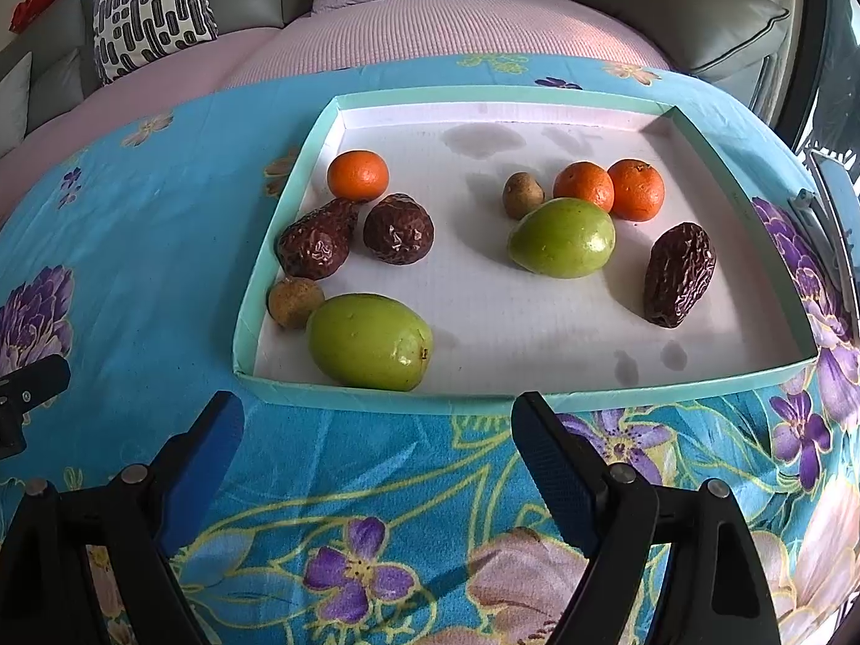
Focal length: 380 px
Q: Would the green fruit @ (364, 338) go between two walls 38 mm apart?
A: Nope.
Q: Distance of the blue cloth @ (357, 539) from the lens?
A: 122 mm.
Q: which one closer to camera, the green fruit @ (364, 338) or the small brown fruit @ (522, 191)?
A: The green fruit.
